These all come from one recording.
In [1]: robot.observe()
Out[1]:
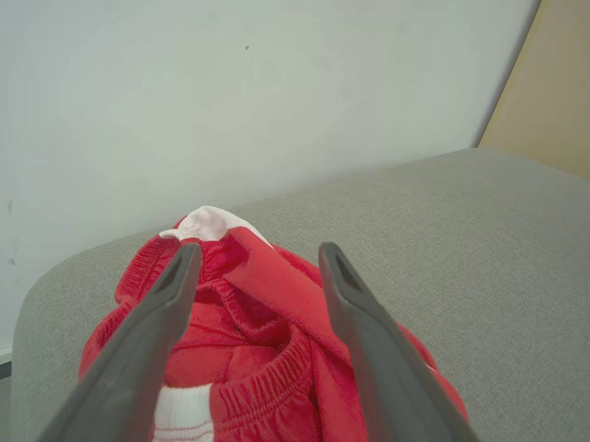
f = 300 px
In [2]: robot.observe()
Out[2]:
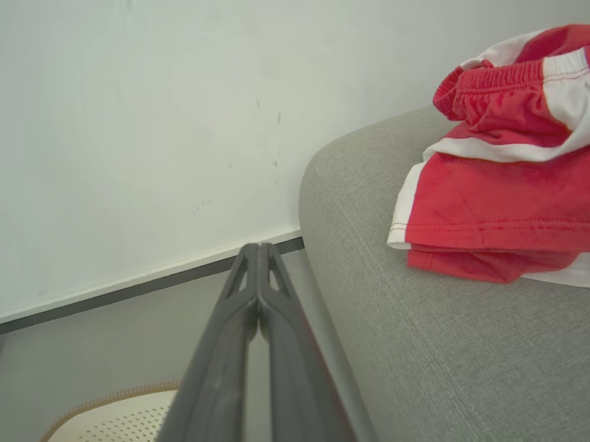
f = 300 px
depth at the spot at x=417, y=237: 9.2 inches.
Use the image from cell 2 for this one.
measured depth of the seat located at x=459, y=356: 8.0 inches.
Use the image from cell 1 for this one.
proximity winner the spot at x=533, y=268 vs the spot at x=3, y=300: The spot at x=533, y=268.
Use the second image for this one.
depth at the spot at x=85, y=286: 28.1 inches.
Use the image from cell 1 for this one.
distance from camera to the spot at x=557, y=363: 9.3 inches.
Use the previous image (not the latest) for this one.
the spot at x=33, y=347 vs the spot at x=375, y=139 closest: The spot at x=33, y=347.
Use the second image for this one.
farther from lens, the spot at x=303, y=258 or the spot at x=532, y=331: The spot at x=303, y=258.
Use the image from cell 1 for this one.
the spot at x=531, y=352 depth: 9.5 inches.
